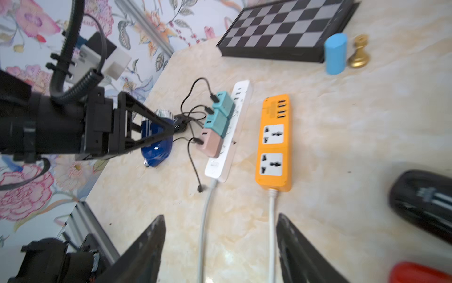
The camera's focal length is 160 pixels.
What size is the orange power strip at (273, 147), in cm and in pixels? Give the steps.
True size ≈ 16.1 cm
Endpoints: (273, 188), (274, 96)
Size in pixels = √((274 - 273)² + (188 - 96)²) = 92 px
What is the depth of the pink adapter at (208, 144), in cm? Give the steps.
True size ≈ 4.4 cm
Endpoints: (205, 154), (214, 131)
Size in pixels = √((214 - 205)² + (154 - 131)²) = 25 px
Distance from the camera = focal length × true size / size in pixels = 160 × 4.4 / 25 = 28.2 cm
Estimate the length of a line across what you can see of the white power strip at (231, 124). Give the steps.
True size ≈ 22.4 cm
Endpoints: (214, 178), (247, 80)
Size in pixels = √((247 - 214)² + (178 - 80)²) = 103 px
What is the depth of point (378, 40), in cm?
28.0
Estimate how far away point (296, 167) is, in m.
0.26
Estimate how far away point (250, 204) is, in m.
0.27
